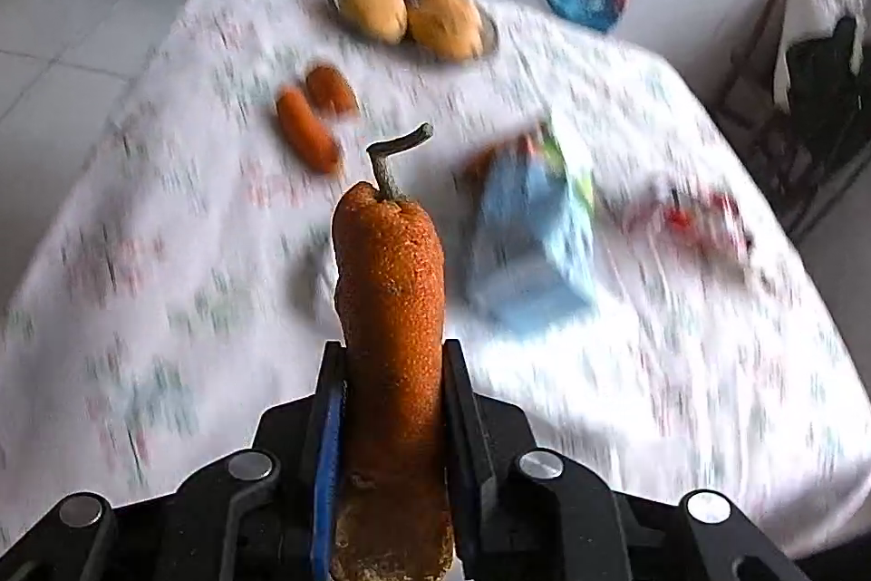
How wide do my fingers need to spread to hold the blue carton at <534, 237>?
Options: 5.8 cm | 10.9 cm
5.8 cm
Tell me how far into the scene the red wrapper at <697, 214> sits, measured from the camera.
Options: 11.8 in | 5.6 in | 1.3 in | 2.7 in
11.8 in
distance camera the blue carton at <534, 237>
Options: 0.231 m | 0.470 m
0.231 m
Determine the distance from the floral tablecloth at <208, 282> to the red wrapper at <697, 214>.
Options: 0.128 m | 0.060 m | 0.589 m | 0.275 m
0.275 m
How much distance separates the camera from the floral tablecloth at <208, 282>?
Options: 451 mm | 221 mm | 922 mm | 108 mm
221 mm
